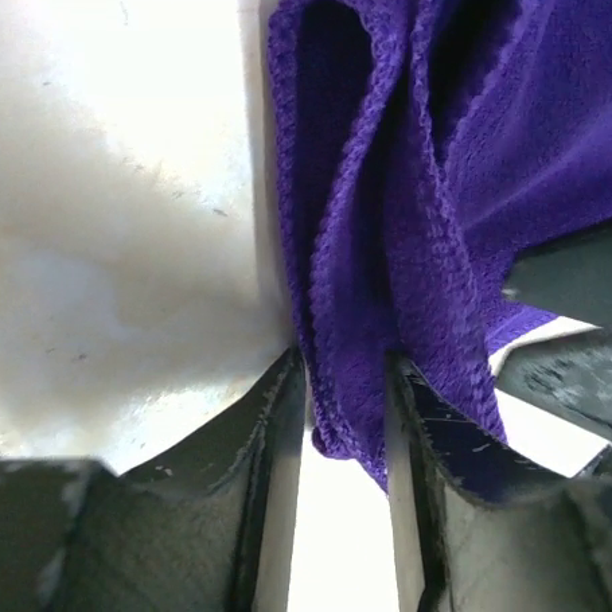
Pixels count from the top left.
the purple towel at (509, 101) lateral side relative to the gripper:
right
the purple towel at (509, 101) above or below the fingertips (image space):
above
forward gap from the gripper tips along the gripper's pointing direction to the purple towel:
4 cm
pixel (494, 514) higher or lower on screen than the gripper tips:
lower
